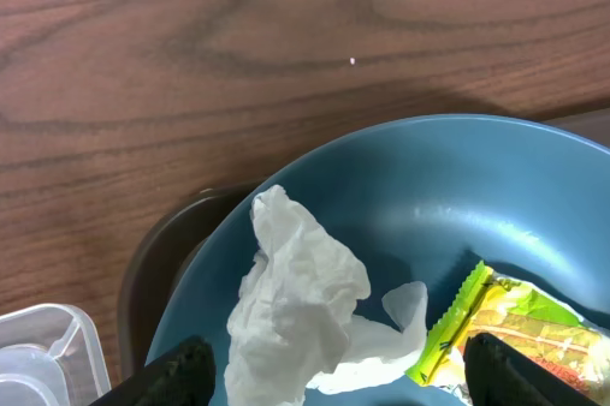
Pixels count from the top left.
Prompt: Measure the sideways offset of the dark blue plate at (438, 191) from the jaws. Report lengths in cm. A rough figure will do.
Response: It comes to 4 cm right.

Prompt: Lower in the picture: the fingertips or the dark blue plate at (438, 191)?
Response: The fingertips are lower in the picture.

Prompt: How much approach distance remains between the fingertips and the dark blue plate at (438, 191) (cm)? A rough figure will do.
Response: About 8 cm, forward only.

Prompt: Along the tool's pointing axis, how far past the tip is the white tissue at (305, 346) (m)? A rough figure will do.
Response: Roughly 0.01 m.

